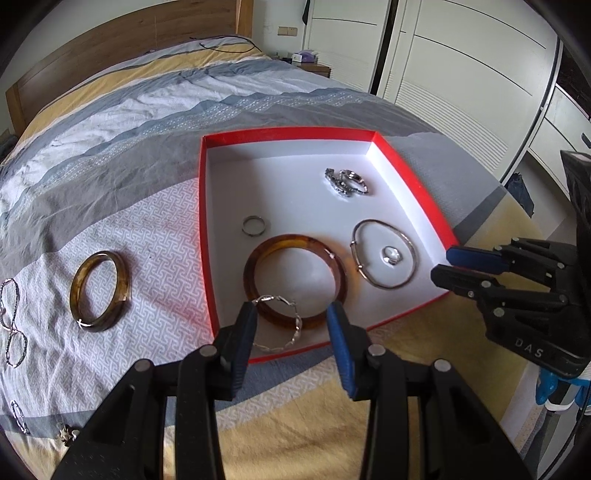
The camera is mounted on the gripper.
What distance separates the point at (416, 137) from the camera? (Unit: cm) 34.0 cm.
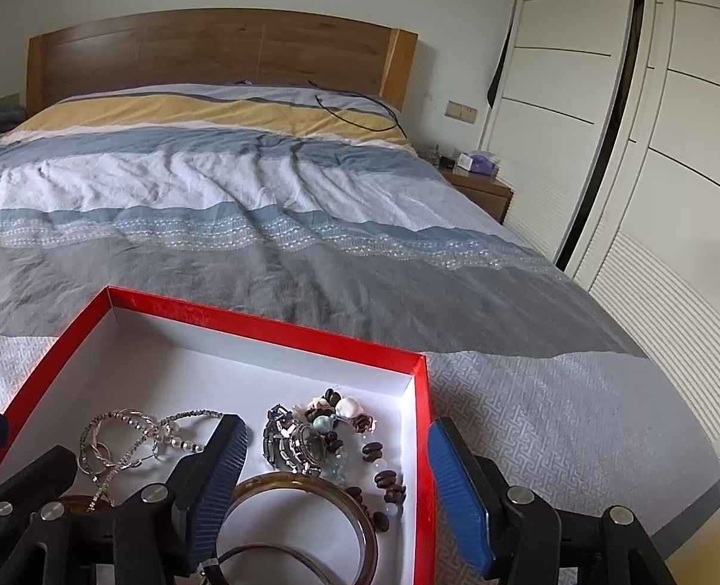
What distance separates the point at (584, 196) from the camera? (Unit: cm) 111.6 cm.
